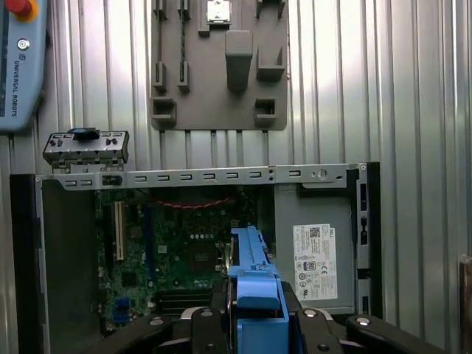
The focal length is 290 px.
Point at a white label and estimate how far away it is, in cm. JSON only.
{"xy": [317, 258], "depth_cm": 29.6}
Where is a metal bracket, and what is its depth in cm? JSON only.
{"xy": [85, 147], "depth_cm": 31.9}
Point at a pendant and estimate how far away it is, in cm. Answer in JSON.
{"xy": [22, 66], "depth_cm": 41.7}
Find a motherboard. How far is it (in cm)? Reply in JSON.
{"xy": [185, 251], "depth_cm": 43.9}
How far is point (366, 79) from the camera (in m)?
0.453
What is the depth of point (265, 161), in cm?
45.6
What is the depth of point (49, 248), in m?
0.298
